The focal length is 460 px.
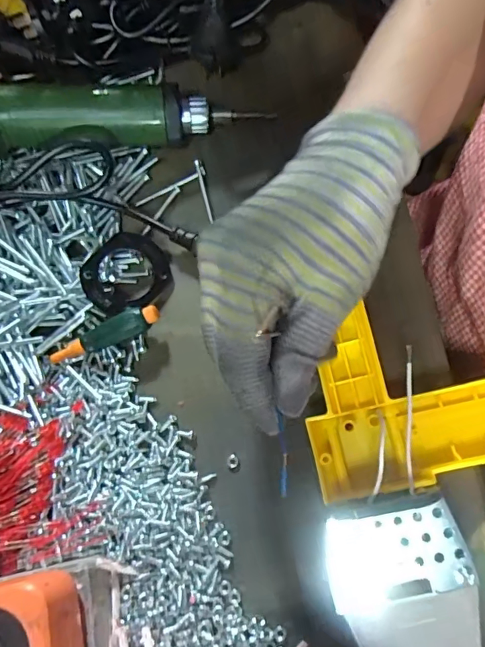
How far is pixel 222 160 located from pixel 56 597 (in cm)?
29.0

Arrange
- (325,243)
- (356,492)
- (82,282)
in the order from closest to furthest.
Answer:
(325,243)
(356,492)
(82,282)

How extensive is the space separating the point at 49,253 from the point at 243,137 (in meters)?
0.16

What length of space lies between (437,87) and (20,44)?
29.3 centimetres

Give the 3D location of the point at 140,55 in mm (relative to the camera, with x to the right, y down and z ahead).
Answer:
(-76, -201, 365)

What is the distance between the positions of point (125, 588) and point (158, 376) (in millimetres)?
124

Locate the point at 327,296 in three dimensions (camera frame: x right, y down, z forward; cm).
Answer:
(3.7, -1.0, 19.6)

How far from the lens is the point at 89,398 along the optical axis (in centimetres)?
29.4

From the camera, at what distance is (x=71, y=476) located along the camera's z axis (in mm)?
276

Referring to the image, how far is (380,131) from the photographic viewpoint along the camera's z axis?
0.21 metres

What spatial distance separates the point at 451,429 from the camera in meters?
0.25

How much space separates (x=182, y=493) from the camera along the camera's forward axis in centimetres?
26.3

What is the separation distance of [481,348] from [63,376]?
0.884 feet

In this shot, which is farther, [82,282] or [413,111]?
[82,282]

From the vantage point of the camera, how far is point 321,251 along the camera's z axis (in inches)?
7.35

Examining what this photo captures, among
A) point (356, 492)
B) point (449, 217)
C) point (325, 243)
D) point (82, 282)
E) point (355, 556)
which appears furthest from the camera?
point (82, 282)

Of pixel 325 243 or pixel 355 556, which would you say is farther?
pixel 355 556

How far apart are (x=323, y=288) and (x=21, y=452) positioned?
20.8 centimetres

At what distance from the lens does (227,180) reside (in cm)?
34.1

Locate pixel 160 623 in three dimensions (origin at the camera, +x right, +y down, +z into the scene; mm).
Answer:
(-44, 163, 239)

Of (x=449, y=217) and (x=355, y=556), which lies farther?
(x=449, y=217)

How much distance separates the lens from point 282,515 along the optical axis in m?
0.26

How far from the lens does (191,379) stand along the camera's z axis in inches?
11.60
